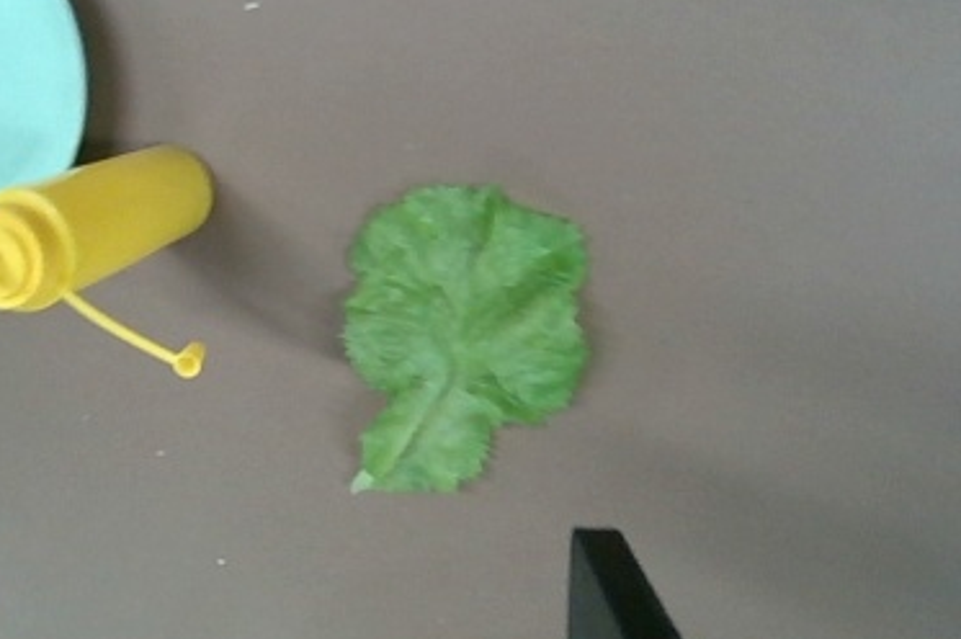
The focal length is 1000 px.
Could you tell me the width of the green lettuce leaf at pixel (467, 333) in metres? Digits only.
0.112

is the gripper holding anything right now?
no, nothing that can be seen

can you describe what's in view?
a green lettuce leaf lies flat near the middle of a plain grayish-brown surface. to its left is a yellow squeeze bottle with its cap hanging off on a strap, next to part of a light teal round object in the top left corner. a black gripper finger pokes in from the bottom edge.

The yellow squeeze bottle at pixel (73, 225) or the green lettuce leaf at pixel (467, 333), farther from camera?
green lettuce leaf

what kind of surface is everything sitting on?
a plain grayish-brown surface

